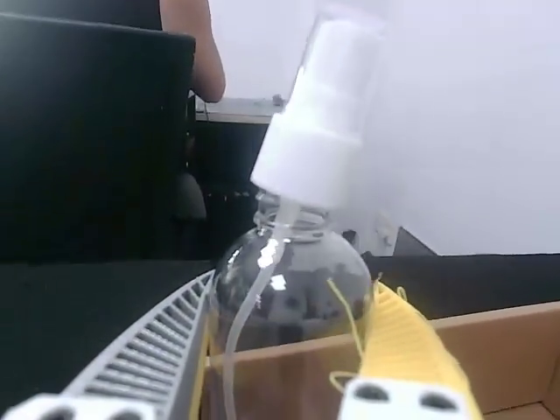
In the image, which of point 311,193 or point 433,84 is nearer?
point 311,193

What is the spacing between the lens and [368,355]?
96 mm

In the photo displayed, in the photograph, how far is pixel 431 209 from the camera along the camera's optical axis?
1.098m

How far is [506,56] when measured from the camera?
0.808 meters

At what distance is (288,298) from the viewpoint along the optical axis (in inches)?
3.89

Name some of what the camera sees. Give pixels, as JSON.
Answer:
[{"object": "clear bottle", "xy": [289, 289]}]

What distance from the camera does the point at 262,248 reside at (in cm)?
10.5

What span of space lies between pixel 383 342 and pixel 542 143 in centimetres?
81.1

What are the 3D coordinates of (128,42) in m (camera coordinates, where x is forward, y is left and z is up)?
(0.462, 0.164, 0.188)

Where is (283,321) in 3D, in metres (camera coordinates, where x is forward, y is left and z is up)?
(0.098, -0.003, -0.029)

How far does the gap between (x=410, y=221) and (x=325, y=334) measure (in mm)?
1204

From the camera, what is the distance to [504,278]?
0.341m

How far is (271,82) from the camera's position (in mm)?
1506

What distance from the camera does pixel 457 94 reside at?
0.962 metres

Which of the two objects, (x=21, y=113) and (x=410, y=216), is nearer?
(x=21, y=113)

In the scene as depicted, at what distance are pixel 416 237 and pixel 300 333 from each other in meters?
1.235

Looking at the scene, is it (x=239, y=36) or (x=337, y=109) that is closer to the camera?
(x=337, y=109)

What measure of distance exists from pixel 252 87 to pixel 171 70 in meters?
1.066
